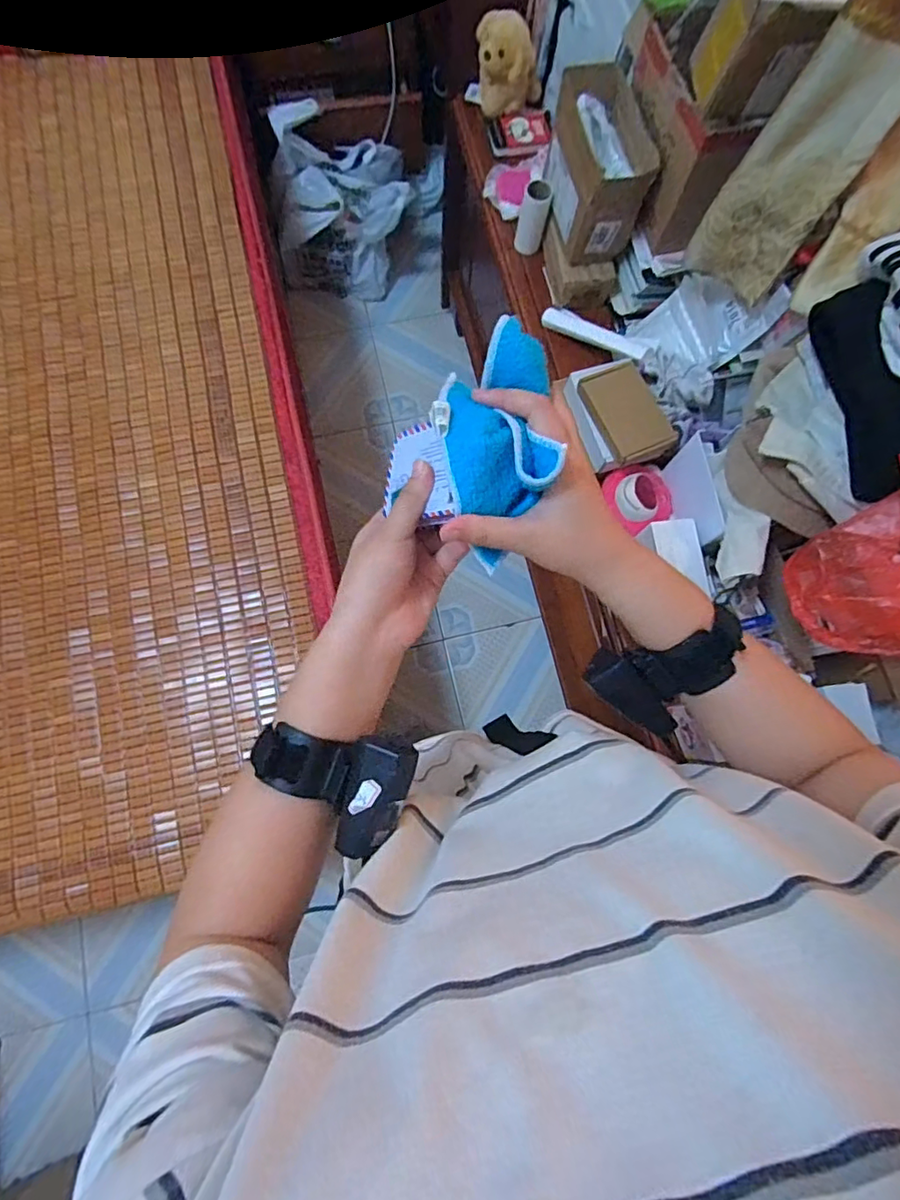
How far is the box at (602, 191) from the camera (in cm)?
82.7
